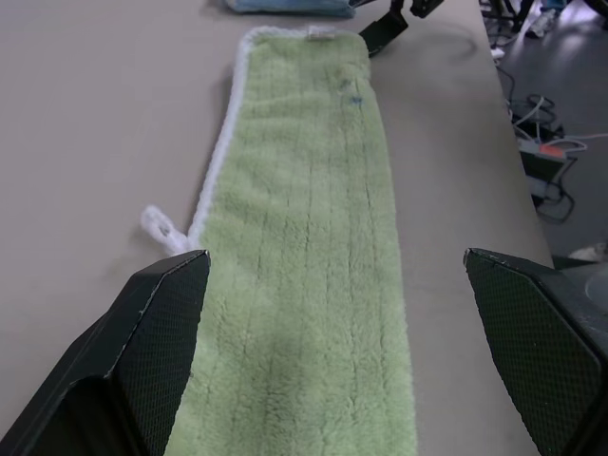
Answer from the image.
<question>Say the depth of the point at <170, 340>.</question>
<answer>74 mm</answer>
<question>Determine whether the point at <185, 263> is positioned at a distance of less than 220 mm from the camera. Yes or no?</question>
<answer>Yes</answer>
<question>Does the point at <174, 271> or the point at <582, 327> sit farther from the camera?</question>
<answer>The point at <174, 271></answer>
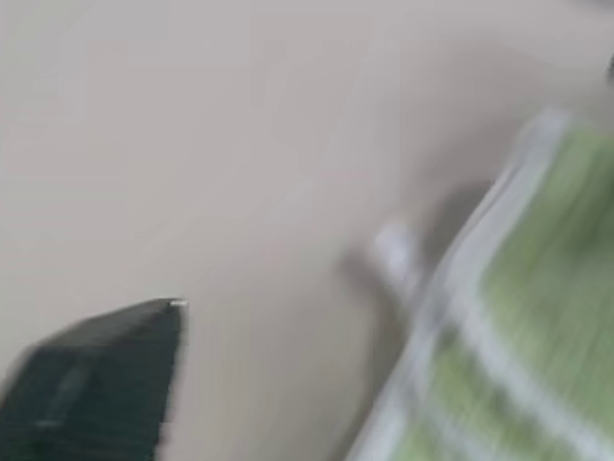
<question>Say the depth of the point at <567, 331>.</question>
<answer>201 mm</answer>
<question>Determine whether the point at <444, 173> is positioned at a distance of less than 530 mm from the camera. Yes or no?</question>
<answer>Yes</answer>
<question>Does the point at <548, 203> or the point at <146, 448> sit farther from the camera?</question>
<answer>The point at <548, 203></answer>
